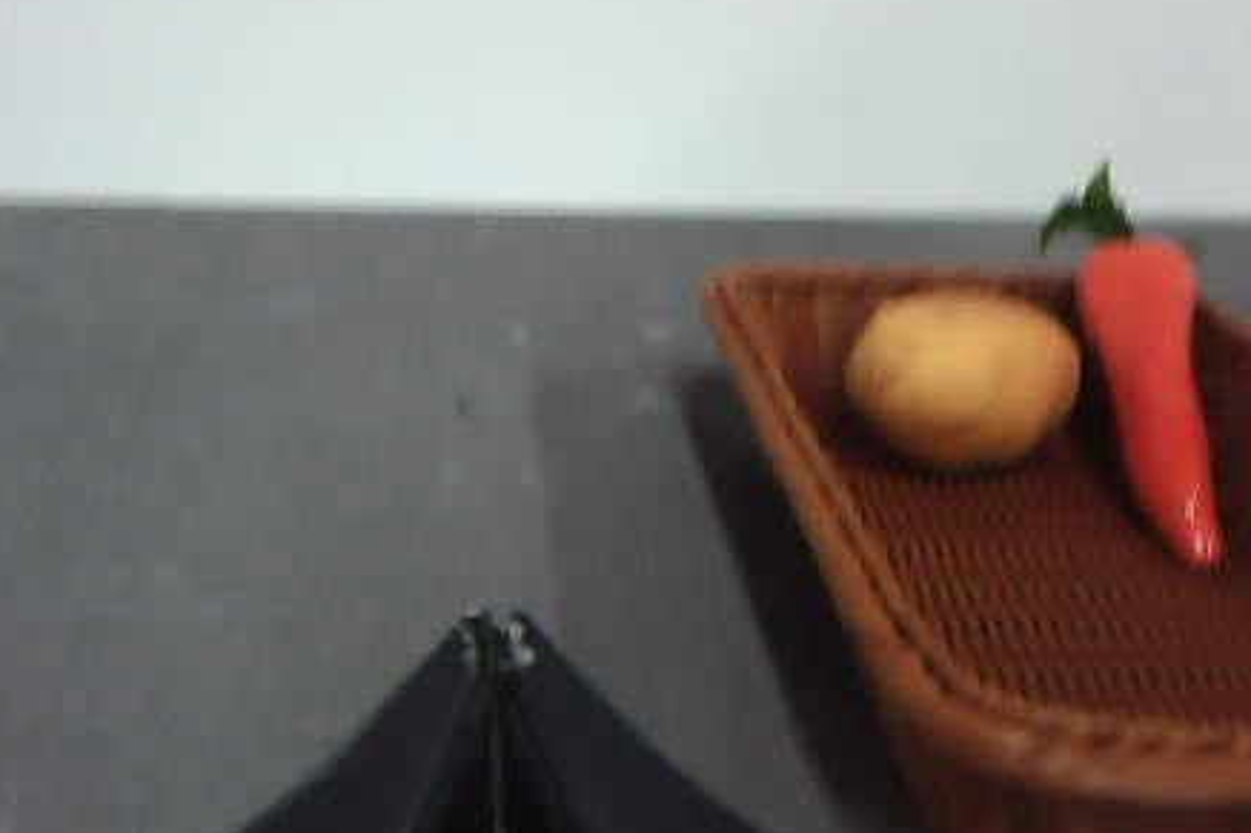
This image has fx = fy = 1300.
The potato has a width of 3.1 in.
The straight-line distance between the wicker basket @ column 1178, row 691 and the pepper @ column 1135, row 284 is 6.8 in.
